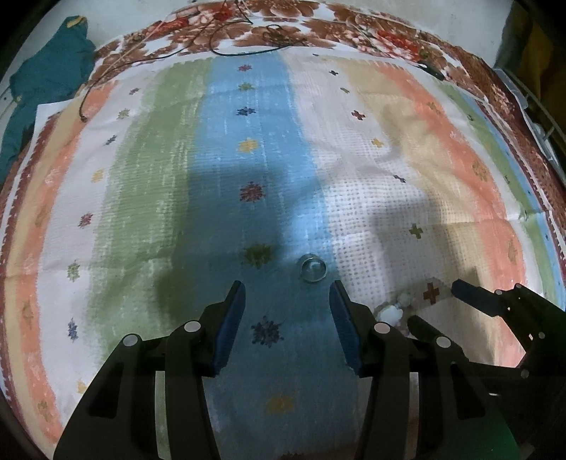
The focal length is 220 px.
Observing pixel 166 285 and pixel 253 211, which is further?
pixel 253 211

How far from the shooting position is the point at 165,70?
0.886 ft

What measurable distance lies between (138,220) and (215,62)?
31.1 centimetres

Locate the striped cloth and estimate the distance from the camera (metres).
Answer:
(149,170), 0.184 metres

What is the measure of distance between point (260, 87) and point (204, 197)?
7.22 inches

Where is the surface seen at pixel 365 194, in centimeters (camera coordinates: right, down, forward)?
(7.0, -3.4, 18.3)

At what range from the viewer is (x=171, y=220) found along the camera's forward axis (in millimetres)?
166

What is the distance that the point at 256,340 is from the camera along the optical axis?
137 mm

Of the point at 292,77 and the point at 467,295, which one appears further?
the point at 292,77

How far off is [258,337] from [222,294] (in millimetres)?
40

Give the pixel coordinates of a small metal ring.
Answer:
(312,268)

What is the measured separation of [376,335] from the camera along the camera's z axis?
0.234 feet

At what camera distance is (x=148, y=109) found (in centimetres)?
22.1

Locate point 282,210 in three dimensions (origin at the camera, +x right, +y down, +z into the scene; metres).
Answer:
(-0.003, -0.019, 0.174)

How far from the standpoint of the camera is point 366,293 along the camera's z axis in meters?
0.152

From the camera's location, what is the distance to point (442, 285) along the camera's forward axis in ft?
0.514

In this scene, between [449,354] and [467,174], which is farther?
[467,174]

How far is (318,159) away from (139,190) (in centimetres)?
17.8

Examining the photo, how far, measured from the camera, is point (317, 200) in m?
0.178
